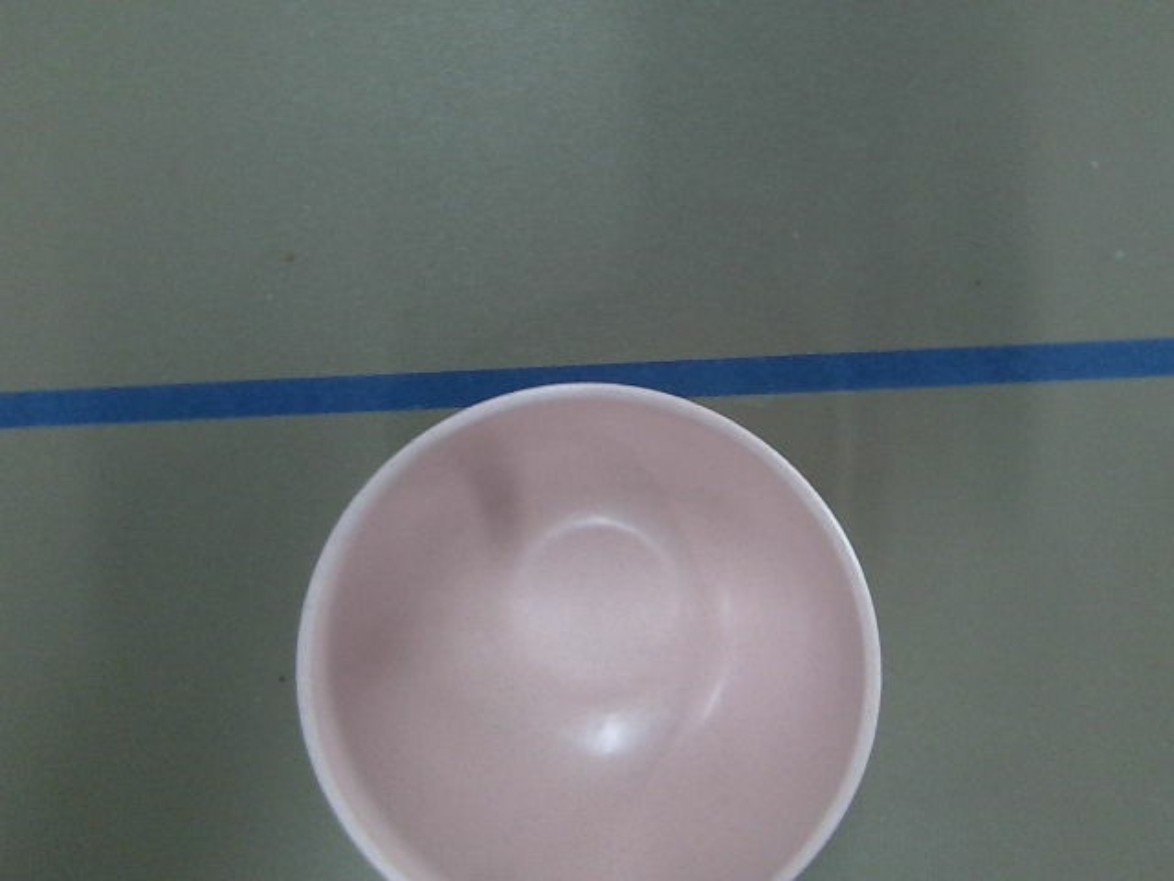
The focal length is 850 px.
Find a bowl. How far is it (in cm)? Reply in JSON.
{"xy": [589, 650], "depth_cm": 21.8}
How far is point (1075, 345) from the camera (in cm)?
22.1
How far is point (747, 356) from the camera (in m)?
0.224
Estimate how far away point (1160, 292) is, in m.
0.220
